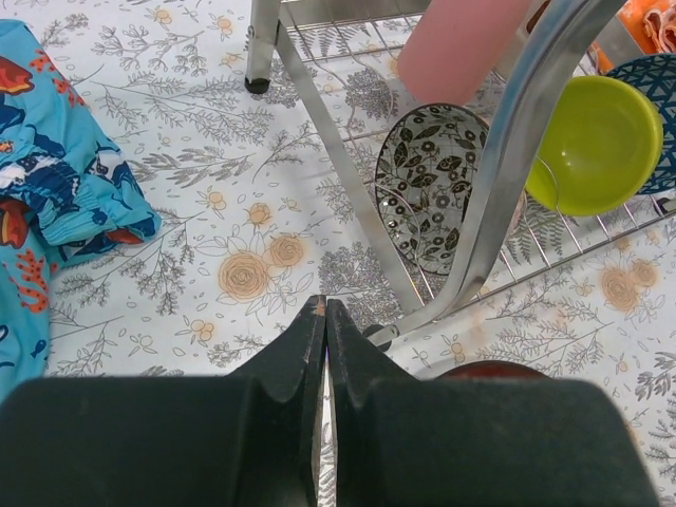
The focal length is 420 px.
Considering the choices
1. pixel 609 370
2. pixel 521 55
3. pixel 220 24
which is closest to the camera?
pixel 521 55

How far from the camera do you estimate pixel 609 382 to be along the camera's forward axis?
37.2cm

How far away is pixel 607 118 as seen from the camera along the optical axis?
0.319 m

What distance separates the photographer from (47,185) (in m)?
0.243

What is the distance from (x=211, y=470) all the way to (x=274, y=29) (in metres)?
0.363

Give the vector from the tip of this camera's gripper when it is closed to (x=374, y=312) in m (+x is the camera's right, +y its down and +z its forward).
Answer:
(0.038, 0.027, 0.194)

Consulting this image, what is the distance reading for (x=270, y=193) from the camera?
1.175 feet

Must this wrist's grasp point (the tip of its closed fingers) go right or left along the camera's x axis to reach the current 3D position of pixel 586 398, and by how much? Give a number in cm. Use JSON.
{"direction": "right", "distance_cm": 2.2}

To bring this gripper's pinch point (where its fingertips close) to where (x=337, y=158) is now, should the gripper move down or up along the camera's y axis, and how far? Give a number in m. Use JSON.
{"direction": "up", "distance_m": 0.093}

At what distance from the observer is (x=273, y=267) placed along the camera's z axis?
1.104 feet

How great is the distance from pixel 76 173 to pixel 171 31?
0.681 ft

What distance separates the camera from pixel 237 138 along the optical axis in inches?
14.51

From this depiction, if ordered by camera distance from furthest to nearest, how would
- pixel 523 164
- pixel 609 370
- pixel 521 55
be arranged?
1. pixel 609 370
2. pixel 523 164
3. pixel 521 55

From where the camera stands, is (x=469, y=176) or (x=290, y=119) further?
(x=290, y=119)

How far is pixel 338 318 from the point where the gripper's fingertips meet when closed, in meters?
0.030

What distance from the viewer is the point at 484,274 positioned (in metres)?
0.193

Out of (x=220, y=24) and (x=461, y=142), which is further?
(x=220, y=24)

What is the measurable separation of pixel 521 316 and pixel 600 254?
12.6 cm

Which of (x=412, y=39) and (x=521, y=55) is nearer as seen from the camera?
(x=521, y=55)

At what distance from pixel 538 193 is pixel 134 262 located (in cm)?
35.0

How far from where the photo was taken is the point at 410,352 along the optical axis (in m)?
0.339

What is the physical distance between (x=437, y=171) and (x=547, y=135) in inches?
4.76

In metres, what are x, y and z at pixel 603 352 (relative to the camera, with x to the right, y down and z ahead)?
(0.255, 0.088, 0.381)

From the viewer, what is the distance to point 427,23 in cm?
33.0

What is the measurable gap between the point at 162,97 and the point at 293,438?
384mm

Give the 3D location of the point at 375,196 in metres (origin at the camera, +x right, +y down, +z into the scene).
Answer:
(0.037, -0.048, 0.332)

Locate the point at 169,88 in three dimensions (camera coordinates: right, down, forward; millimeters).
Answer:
(-144, -152, 370)
